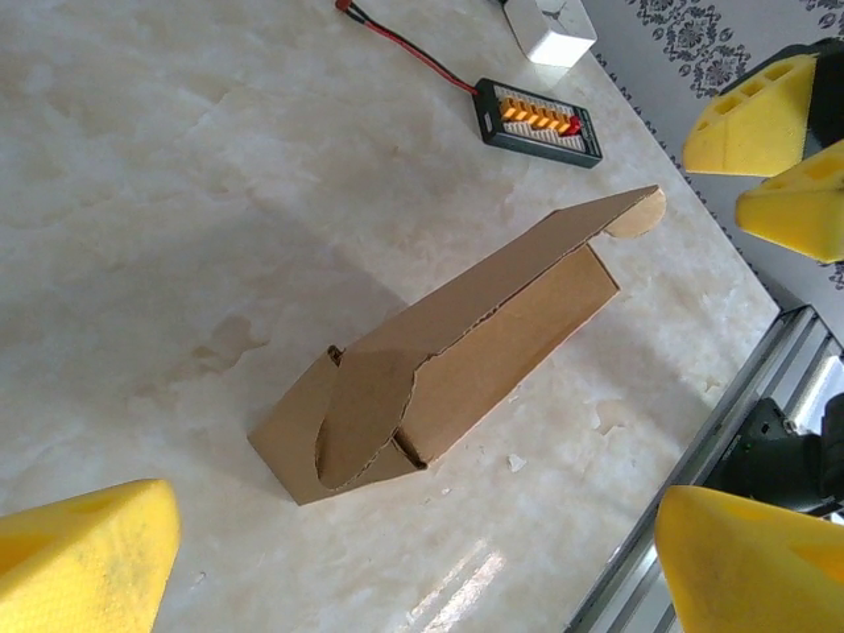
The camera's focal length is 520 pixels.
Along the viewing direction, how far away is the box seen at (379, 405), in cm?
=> 15
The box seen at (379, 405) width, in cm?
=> 5
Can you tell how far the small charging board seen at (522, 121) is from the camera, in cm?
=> 50
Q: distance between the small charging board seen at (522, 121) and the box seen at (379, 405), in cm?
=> 43
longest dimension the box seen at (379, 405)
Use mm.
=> 208
